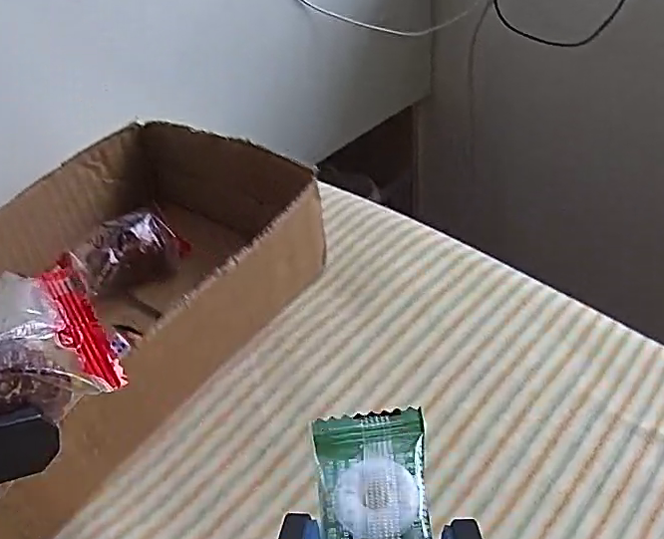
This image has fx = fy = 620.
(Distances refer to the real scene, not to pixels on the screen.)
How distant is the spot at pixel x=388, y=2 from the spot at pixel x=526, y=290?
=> 46.1 centimeters
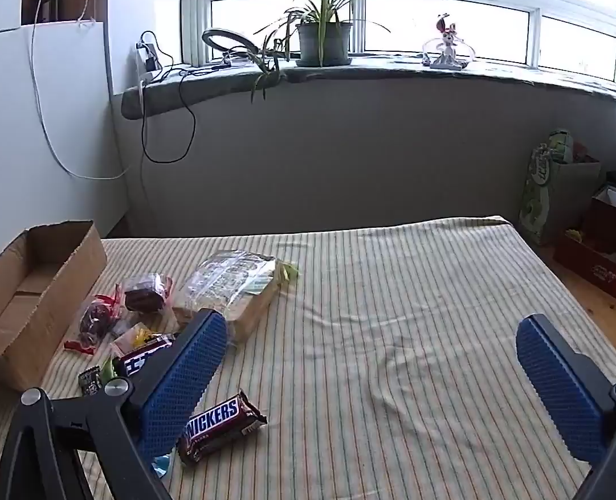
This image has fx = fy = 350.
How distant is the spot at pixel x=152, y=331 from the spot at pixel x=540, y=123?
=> 95.7 centimeters
